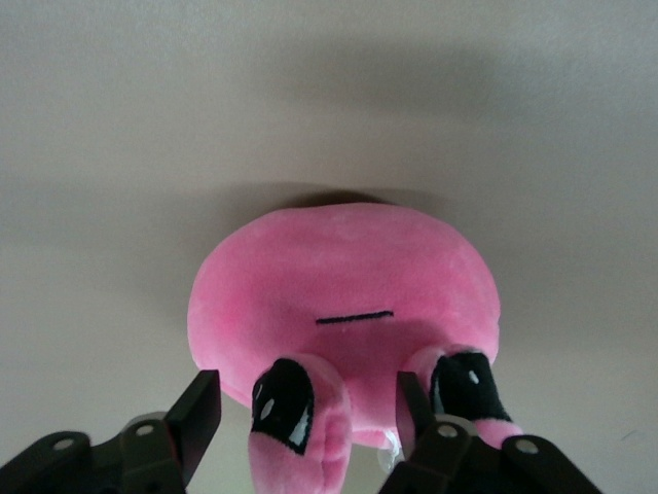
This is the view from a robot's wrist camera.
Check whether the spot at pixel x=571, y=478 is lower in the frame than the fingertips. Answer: Yes.
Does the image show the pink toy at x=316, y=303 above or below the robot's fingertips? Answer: Above.
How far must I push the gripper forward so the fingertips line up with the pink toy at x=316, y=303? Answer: Roughly 22 mm.
